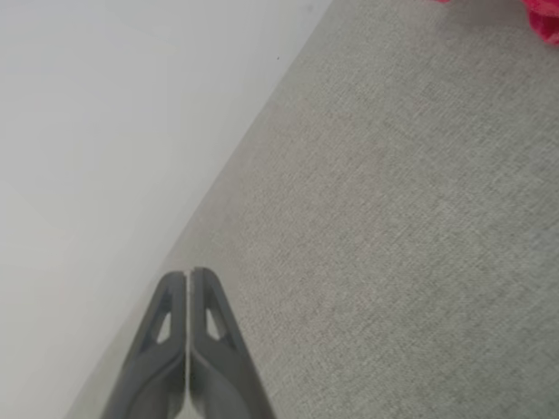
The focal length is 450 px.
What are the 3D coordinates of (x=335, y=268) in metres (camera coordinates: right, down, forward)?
(0.026, 0.030, 0.234)

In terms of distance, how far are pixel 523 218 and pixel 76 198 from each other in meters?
0.47

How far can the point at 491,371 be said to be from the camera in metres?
0.16

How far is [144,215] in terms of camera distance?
1.806 ft

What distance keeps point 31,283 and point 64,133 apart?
208 millimetres

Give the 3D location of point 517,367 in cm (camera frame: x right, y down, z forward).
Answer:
(7.3, 5.0, 15.9)

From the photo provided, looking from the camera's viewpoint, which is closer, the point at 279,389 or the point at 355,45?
the point at 279,389

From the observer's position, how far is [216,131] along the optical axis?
54.2 cm

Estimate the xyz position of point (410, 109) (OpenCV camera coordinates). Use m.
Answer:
(0.064, -0.050, 0.243)

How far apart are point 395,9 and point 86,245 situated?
0.43 m

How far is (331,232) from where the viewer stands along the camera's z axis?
0.25 m

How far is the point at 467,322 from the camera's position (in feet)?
0.58

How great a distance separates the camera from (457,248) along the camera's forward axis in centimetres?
19.0

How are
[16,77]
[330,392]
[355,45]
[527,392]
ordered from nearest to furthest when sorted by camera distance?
[527,392]
[330,392]
[355,45]
[16,77]

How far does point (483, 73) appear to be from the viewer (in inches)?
8.58

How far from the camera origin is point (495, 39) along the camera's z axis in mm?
221

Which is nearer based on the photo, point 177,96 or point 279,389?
point 279,389

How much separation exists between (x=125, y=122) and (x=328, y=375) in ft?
1.28

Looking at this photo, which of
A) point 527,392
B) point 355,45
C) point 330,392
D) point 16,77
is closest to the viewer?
point 527,392

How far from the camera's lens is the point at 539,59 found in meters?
0.20

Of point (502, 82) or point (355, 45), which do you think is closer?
point (502, 82)

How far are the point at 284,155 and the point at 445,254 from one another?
0.510 feet

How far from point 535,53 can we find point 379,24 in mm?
124
